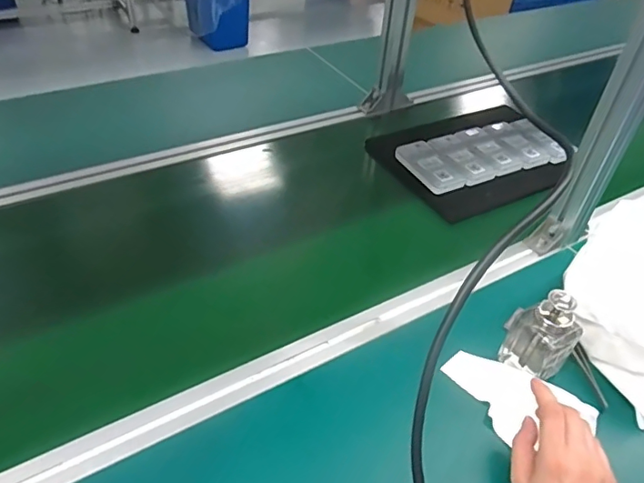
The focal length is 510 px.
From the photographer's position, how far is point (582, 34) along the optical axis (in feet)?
4.669

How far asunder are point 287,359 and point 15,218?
1.450 ft

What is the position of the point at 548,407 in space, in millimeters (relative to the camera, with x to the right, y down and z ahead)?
(199, 147, 444)

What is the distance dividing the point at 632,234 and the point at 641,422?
21.6 cm

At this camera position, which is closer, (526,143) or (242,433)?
(242,433)

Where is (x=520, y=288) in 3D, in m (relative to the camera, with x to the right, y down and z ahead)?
(0.262, 0.062, 0.664)

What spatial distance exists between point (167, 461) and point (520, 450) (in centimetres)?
32.9

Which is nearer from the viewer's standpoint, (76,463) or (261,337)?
(76,463)

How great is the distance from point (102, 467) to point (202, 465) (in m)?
0.089

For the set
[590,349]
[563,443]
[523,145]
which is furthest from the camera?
[523,145]

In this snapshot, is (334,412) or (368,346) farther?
(368,346)

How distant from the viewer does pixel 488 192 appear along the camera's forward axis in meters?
0.803

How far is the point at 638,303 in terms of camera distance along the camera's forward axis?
22.67 inches

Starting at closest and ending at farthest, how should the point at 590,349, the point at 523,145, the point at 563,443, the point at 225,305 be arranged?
1. the point at 563,443
2. the point at 590,349
3. the point at 225,305
4. the point at 523,145

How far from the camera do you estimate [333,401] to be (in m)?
0.541

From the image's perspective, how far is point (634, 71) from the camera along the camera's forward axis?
0.562 meters

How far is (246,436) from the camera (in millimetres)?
510

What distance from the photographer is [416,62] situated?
1356 millimetres

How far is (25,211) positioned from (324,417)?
514 mm

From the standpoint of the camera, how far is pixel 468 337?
0.613m

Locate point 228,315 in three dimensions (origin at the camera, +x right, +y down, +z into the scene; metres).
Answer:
(-0.130, 0.103, 0.720)

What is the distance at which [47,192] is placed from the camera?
2.482 ft

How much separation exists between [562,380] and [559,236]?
0.236 meters
